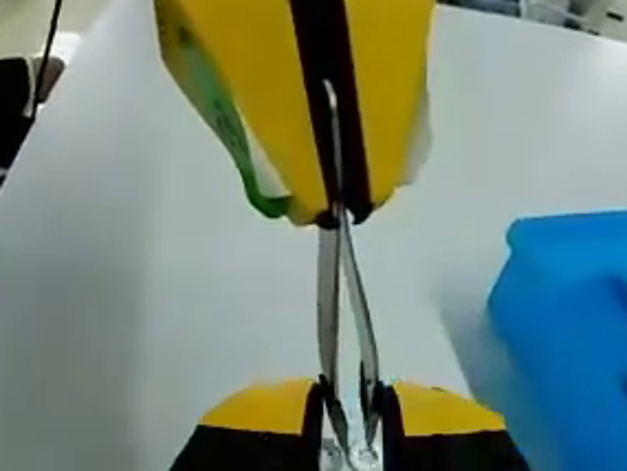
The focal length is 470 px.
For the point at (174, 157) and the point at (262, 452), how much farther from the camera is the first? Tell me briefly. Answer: By about 8.3in.
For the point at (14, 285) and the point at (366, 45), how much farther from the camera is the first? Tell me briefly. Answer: By about 5.1in.
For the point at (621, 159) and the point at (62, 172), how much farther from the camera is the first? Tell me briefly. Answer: By about 4.1in.
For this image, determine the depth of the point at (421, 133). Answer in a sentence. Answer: I'd estimate 2.9in.
